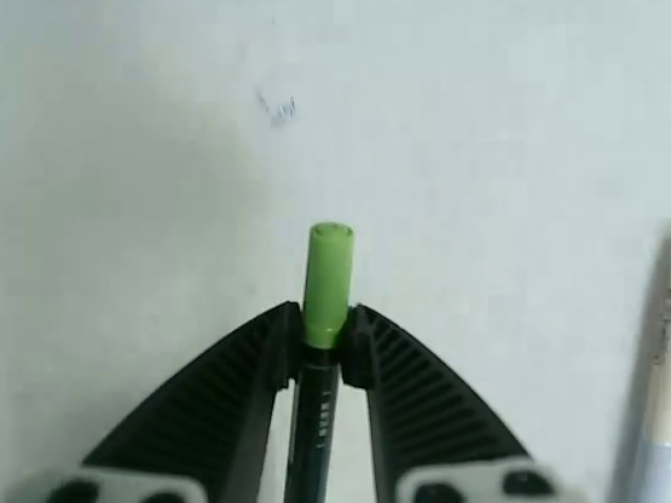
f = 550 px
What depth would a depth sensor at the camera report for the green-capped pen located at [328, 275]?
A) 12.6 cm
B) 23.7 cm
C) 6.7 cm
D) 44.4 cm
A
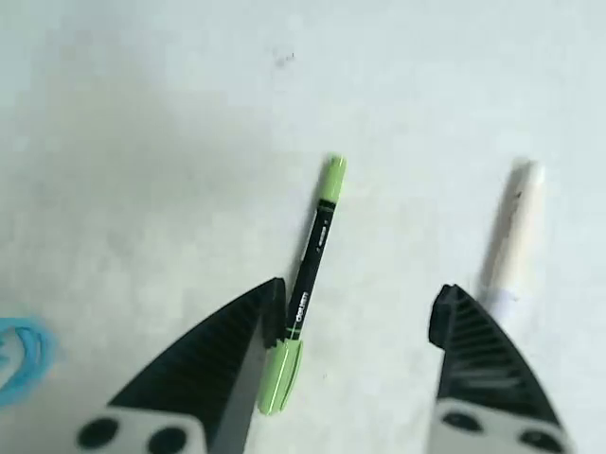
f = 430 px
What depth would a depth sensor at the camera report for the white pen located at [516, 227]?
A) 23.5 cm
B) 7.1 cm
C) 13.0 cm
A
